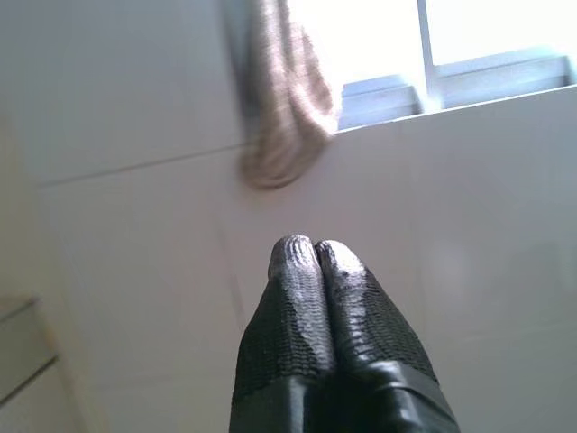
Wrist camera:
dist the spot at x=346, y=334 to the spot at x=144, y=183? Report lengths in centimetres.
~38.5 centimeters

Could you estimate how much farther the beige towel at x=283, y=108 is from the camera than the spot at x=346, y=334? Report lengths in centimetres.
Depth difference is 30.2 centimeters.

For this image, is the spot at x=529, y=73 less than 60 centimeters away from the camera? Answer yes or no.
yes

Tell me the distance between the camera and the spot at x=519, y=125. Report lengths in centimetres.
Close to 38.0 centimeters.

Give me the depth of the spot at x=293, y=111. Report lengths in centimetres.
That's 35.8 centimeters.

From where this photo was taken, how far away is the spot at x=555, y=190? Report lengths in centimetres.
Approximately 38.9 centimeters.

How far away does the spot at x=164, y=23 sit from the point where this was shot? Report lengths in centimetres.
37.9 centimeters or so.

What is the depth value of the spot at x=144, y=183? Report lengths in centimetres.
The spot at x=144, y=183 sits about 40.2 centimeters away.

